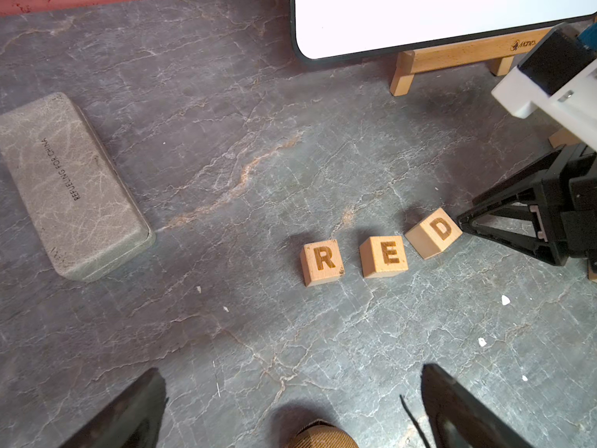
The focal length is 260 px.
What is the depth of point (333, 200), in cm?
27.1
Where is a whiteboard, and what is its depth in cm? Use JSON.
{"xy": [335, 28], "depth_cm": 24.4}
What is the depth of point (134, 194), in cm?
25.2
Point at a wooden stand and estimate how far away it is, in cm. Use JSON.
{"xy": [496, 51], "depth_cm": 29.2}
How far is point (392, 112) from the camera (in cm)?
31.6
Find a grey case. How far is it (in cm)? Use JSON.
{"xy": [92, 227], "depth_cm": 20.4}
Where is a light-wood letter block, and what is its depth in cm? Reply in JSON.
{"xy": [323, 267], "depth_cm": 21.7}
